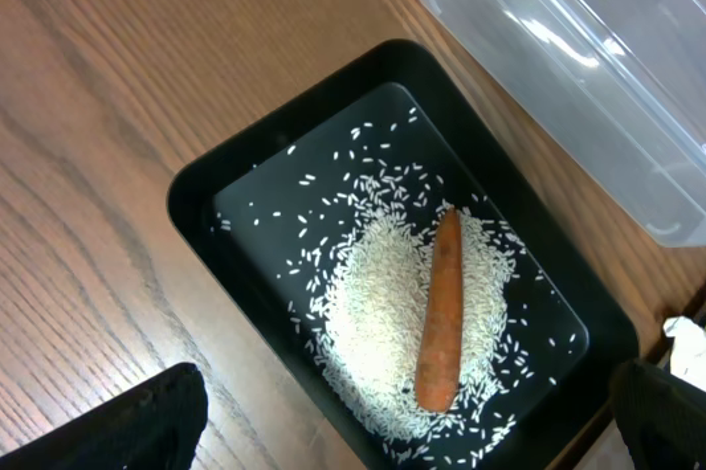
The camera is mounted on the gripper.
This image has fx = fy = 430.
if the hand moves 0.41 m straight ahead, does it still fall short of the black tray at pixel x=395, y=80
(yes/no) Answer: no
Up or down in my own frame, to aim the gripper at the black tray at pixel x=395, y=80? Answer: up
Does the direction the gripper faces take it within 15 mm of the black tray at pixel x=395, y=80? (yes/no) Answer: no
